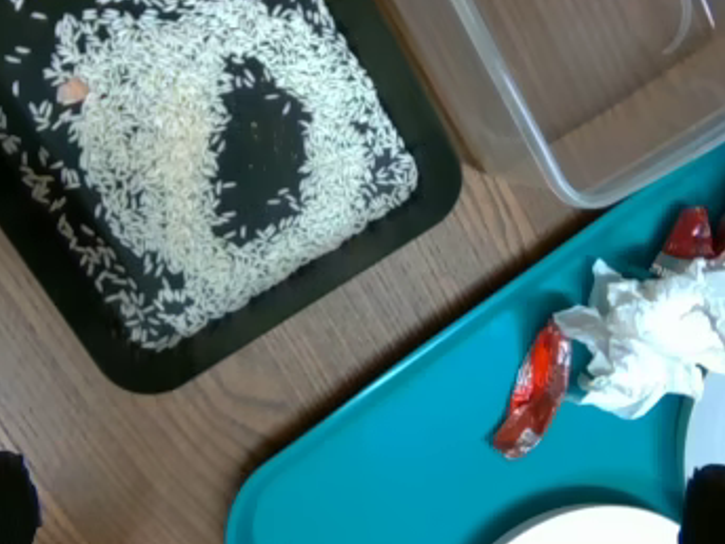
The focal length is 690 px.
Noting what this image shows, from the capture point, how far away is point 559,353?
1.193 feet

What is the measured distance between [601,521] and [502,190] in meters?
0.196

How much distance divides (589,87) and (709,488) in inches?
12.49

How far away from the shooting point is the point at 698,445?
406 mm

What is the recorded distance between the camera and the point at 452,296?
14.58 inches

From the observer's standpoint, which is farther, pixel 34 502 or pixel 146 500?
pixel 146 500

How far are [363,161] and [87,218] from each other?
13.6 centimetres

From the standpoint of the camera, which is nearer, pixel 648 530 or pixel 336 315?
pixel 336 315

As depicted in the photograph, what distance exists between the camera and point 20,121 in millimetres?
310

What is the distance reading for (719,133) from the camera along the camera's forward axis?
282mm

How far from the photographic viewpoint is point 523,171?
1.094 feet

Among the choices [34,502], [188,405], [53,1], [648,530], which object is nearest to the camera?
[34,502]

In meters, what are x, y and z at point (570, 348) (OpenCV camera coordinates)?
(0.110, 0.041, 0.365)

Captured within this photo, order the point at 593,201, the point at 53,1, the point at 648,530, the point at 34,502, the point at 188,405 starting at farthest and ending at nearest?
1. the point at 648,530
2. the point at 188,405
3. the point at 53,1
4. the point at 593,201
5. the point at 34,502

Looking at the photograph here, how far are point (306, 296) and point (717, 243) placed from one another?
0.767 ft

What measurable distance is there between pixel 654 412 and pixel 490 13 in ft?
0.806

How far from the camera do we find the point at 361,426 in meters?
0.367

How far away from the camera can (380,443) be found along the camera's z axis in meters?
0.370

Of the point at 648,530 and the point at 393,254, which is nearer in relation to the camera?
the point at 393,254

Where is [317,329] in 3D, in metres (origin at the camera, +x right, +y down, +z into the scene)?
(-0.024, 0.030, 0.357)

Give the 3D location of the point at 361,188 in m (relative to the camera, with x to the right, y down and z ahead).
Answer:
(-0.001, -0.043, 0.348)

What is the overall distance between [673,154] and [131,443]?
0.286 meters

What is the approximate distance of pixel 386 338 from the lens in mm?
365
